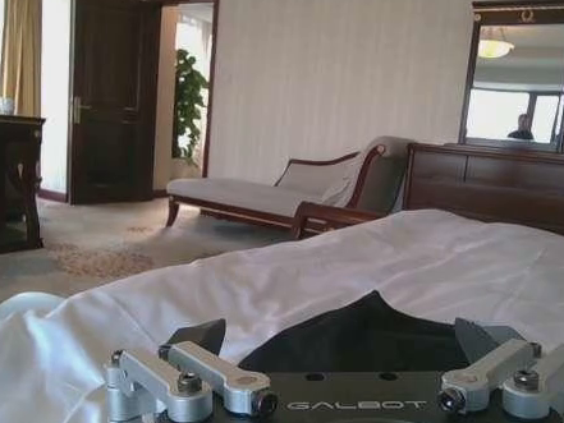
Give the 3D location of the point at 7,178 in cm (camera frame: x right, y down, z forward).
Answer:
(-170.1, -20.6, 322.4)

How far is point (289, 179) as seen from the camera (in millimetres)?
4067

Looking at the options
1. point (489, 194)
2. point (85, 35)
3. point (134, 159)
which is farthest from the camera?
point (134, 159)

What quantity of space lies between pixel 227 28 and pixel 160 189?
177.0 cm

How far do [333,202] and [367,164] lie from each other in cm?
37.2

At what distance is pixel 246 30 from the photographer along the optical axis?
4.292 m

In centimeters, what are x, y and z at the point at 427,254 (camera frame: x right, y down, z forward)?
(32.8, 9.8, 112.1)

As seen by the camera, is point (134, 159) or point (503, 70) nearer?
point (503, 70)

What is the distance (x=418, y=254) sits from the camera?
3.611 ft

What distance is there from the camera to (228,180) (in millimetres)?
4224

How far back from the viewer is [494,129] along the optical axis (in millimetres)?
3292

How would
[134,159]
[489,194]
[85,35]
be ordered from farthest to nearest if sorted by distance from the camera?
[134,159], [85,35], [489,194]

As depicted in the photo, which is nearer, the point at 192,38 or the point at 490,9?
the point at 490,9

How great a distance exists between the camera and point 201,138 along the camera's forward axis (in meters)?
5.340

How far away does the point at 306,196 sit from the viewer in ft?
12.078

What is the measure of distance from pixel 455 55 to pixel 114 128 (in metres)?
3.050

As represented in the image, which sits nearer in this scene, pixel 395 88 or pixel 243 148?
pixel 395 88

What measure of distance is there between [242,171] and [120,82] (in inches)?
56.03

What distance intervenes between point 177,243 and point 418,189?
1.641m

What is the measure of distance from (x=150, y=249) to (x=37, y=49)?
2.572 meters

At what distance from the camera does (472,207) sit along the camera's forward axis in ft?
9.862

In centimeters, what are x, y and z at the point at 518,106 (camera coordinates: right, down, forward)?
(154.3, -68.6, 319.9)

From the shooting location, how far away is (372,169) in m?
3.109
